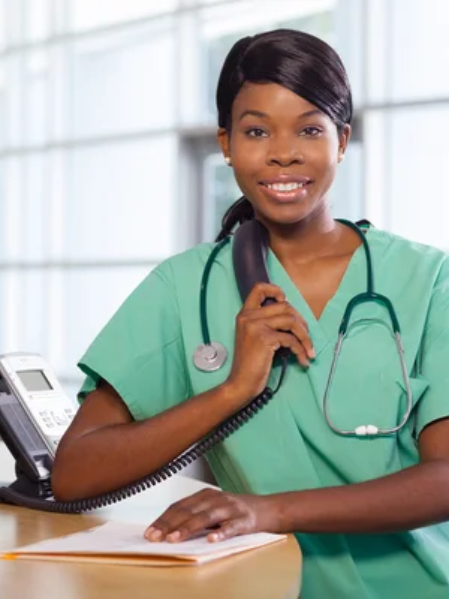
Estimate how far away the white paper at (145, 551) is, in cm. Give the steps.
Edge pixels: (0, 557), (286, 535)
Physical size ≈ 34.8 cm
Size in pixels = √((286 − 0)² + (557 − 535)²) = 287 px
Focal length ≈ 1250 px
Distance = focal length × physical size ÷ size in pixels = 1250 × 34.8 ÷ 287 = 151.6 cm
